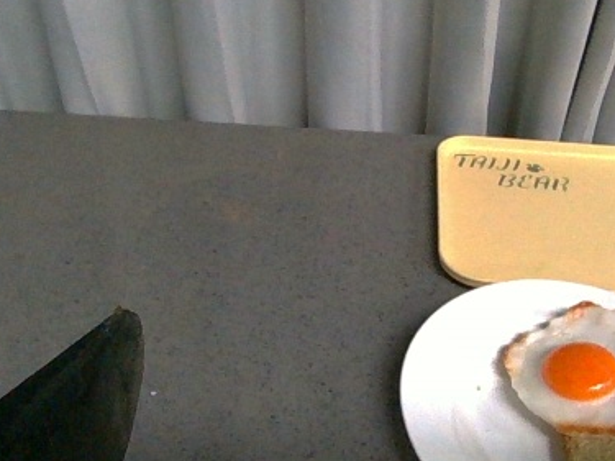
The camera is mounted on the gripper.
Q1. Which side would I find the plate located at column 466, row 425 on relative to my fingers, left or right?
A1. Right

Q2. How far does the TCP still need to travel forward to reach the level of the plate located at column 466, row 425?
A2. ~181 mm

